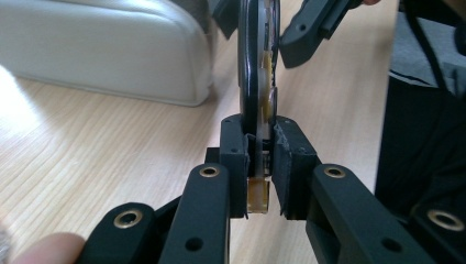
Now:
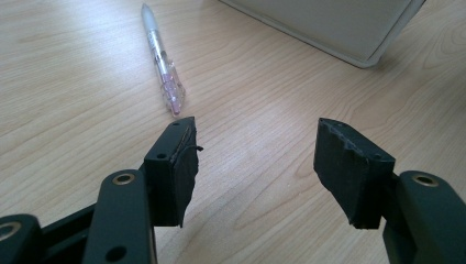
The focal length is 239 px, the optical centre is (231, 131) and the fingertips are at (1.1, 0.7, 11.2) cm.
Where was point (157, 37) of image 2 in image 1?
out of view
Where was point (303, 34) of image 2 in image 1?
[130, 93]
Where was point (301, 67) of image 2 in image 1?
[145, 121]
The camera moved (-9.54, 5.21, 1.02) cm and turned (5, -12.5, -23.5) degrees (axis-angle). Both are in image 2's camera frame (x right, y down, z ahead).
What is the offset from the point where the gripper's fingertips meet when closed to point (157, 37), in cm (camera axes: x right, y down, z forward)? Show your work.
In image 1: out of view, so can't triangulate
Estimated depth: about 20.1 cm
Right of the camera = (x - centre x) * depth / focal length = (157 - 231) * 20.1 / 239 = -6.2 cm
Down from the camera = (y - centre y) * depth / focal length = (37 - 131) * 20.1 / 239 = -7.9 cm
Offset = (right, down, depth) - fingertips = (-6.2, -7.9, 20.1) - (1.1, 0.7, 11.2) = (-7.3, -8.6, 8.9) cm
Between the fingers? no
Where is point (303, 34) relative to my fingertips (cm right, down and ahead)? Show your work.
In image 1: (130, 93)
Lens distortion: small
Without the rotation = (130, 93) rotated by (-5, 12.5, 23.5) degrees = (204, 91)
Shift in x = 204 - 303 = -99 px
Pixels from centre = 204 - 231 = -27 px
Depth = (focal length * move right - pixels from centre * move ahead) / shift = (239 * (-9.54) - (-27) * 1.02) / (-99) = (-2280.06 - (-27.54)) / (-99) = -2252.52 / (-99) = 22.8 cm
Right of the camera = (x - centre x) * depth / focal length = (303 - 231) * 22.8 / 239 = 6.9 cm
Down from the camera = (y - centre y) * depth / focal length = (34 - 131) * 22.8 / 239 = -9.3 cm
Offset = (right, down, depth) - fingertips = (6.9, -9.3, 22.8) - (1.1, 0.7, 11.2) = (5.8, -10.0, 11.6) cm
Between the fingers? no
